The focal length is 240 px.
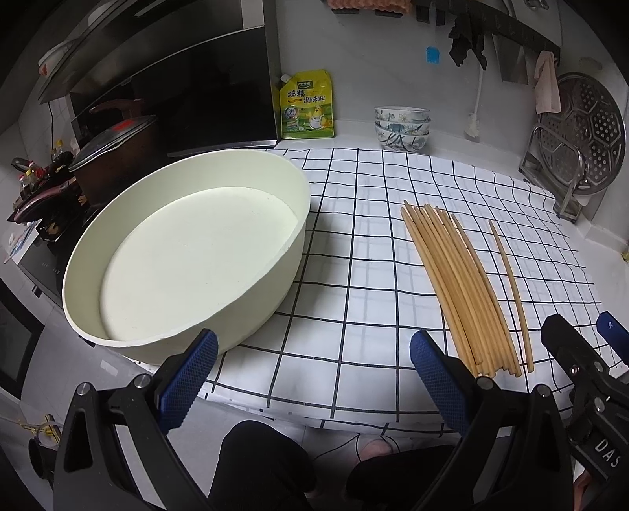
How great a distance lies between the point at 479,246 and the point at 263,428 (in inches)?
17.63

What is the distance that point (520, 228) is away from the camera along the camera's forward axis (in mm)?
288

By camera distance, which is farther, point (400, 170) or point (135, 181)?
point (400, 170)

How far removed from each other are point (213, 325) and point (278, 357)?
7.1 centimetres

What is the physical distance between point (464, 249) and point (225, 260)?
0.275 meters

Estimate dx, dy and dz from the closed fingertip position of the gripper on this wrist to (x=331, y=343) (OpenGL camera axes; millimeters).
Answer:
(14, -31, -60)

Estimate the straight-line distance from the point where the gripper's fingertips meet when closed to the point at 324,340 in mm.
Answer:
70

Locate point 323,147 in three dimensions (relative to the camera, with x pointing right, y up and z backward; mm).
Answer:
(20, 254, -482)

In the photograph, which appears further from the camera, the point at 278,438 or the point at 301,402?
the point at 278,438

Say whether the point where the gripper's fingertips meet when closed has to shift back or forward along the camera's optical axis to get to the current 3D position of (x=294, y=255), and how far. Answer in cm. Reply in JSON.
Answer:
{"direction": "forward", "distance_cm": 4.6}

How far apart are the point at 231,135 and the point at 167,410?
60.1 cm

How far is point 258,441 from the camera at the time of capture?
0.305 m

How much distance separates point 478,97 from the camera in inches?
14.49

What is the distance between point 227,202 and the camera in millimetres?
301

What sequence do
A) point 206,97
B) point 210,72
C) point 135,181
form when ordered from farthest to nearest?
point 206,97 > point 210,72 > point 135,181

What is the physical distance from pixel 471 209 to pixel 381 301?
24.5cm

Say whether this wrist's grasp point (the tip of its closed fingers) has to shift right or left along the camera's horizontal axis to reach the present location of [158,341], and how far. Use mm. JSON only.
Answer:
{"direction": "left", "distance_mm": 92}

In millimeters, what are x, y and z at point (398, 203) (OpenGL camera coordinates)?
(121, 86, -324)

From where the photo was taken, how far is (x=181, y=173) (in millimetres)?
299

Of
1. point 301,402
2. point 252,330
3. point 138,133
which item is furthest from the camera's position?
point 138,133

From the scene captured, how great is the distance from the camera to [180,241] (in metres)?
0.254

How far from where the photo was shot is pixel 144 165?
299 mm

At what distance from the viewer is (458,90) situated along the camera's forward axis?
382 millimetres

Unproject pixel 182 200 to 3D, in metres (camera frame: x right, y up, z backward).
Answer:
(-0.199, 0.096, -0.315)

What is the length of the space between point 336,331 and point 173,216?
0.264 meters

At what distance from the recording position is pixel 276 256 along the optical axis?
151mm
